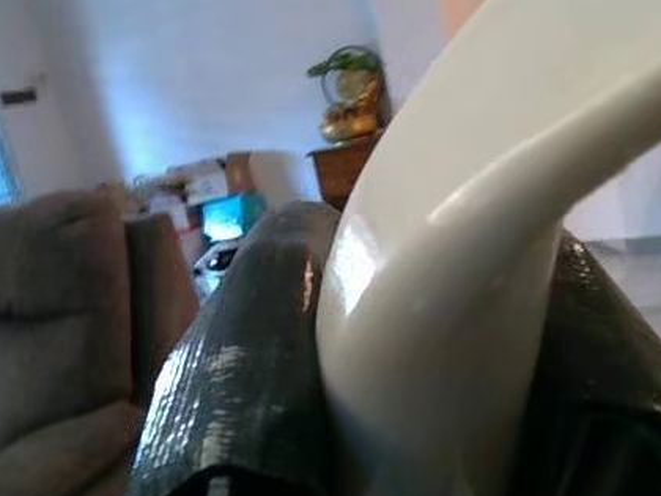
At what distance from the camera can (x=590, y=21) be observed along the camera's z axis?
0.066m

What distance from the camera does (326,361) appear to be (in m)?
0.060

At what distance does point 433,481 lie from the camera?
62mm

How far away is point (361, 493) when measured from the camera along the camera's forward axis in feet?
0.211

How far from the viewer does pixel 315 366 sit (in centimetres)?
6.3

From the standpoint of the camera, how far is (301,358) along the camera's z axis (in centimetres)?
6.3

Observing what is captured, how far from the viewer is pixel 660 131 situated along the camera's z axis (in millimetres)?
60

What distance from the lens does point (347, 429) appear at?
6.0 centimetres
